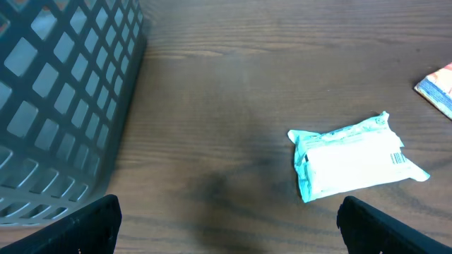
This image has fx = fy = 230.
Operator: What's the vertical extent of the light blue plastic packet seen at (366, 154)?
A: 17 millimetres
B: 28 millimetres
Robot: B
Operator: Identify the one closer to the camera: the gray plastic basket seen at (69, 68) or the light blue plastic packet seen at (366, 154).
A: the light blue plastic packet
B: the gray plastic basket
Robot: B
